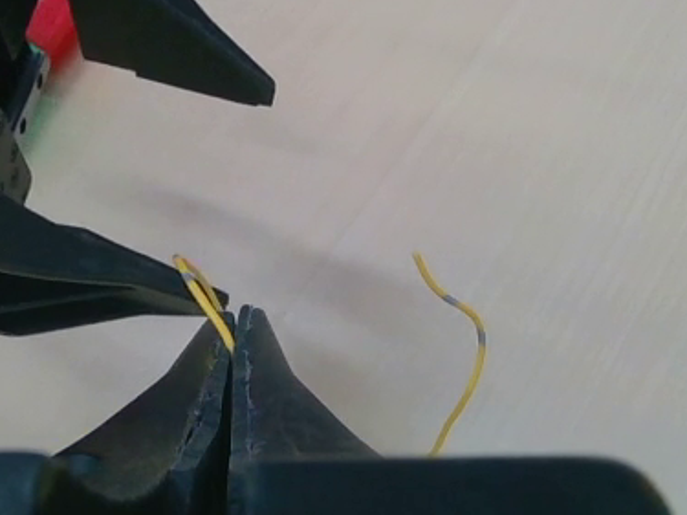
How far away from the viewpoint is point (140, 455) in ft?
0.25

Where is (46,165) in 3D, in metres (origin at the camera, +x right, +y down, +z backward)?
(-0.199, -0.061, -0.465)

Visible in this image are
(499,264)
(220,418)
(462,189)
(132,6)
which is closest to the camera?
(220,418)

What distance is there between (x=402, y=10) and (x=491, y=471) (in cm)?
44.2

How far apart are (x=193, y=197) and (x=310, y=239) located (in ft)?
0.28

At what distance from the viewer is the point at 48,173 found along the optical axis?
460mm

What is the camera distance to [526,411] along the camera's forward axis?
29.7 centimetres

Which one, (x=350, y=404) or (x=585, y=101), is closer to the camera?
(x=350, y=404)

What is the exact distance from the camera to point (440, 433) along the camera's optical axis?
30.1 centimetres

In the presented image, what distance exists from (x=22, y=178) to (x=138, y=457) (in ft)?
0.64

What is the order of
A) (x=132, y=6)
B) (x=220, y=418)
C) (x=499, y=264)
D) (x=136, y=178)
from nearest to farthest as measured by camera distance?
(x=220, y=418) → (x=132, y=6) → (x=499, y=264) → (x=136, y=178)

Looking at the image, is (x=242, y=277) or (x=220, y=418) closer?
(x=220, y=418)

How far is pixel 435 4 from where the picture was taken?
44.0cm

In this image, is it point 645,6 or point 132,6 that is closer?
point 132,6

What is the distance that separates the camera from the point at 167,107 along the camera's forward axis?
46.1 cm

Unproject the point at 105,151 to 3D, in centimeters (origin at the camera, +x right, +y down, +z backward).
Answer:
(-15.5, -6.9, -45.6)

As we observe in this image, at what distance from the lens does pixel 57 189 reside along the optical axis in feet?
1.47

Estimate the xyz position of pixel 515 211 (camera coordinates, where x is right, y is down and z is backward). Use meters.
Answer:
(0.079, -0.022, -0.347)

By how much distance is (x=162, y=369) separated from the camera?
1.160 feet

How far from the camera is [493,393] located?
0.30 m

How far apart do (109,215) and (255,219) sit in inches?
3.87

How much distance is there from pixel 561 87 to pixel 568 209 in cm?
7.6
